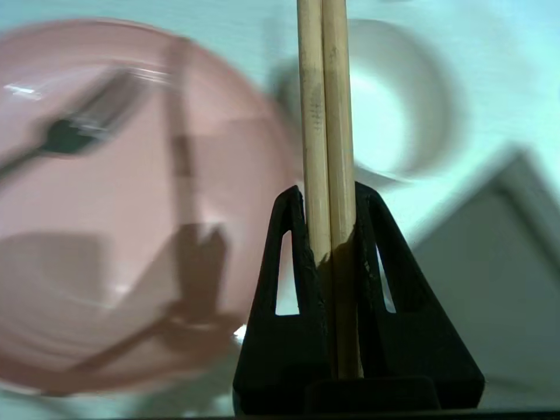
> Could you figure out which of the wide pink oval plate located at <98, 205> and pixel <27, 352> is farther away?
wide pink oval plate located at <98, 205>
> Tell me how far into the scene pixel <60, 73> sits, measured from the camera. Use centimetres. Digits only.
22.9
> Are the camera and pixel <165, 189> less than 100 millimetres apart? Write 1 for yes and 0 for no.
0
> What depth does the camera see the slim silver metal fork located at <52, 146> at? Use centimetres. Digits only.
22.4
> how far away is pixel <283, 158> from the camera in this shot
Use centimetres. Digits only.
24.8
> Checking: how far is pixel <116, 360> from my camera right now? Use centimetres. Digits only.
20.5
